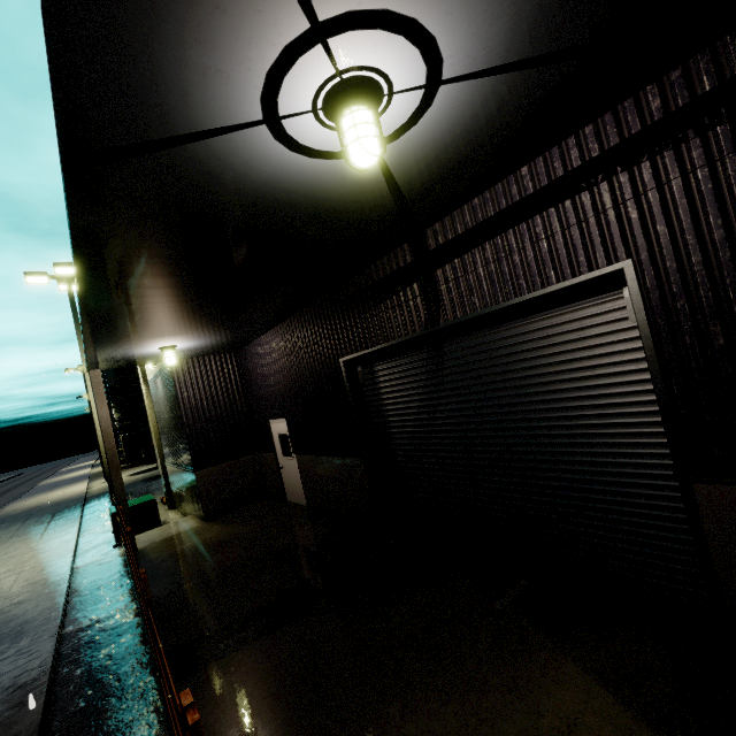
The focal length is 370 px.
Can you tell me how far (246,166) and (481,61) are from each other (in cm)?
184

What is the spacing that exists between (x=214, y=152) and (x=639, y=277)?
3763 mm

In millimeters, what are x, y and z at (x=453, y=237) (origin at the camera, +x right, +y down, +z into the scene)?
(1136, -1730, 4879)

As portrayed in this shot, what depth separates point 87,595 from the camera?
854 centimetres

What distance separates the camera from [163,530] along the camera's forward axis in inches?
433

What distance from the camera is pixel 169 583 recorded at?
7.21 meters

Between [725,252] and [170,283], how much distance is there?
5.90 metres

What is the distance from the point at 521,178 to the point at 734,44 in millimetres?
1711

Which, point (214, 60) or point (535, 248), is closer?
point (214, 60)

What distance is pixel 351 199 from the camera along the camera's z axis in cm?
386

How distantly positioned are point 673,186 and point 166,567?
34.2 ft

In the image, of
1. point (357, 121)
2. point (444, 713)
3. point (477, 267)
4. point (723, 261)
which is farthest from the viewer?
point (477, 267)

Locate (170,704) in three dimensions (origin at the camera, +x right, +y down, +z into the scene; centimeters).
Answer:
(-163, 278, 304)

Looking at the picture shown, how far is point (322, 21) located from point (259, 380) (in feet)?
32.3

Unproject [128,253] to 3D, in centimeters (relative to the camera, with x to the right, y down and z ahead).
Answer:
(-255, -121, 391)

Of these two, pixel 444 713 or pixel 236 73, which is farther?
pixel 444 713

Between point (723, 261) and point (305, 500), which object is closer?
point (723, 261)

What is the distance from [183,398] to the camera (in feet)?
36.2

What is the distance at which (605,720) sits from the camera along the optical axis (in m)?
2.87

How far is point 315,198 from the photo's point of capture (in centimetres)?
367

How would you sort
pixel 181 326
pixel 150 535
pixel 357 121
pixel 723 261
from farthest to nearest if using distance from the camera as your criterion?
1. pixel 150 535
2. pixel 181 326
3. pixel 723 261
4. pixel 357 121

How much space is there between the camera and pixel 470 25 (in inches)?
84.9

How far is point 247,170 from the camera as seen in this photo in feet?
9.84
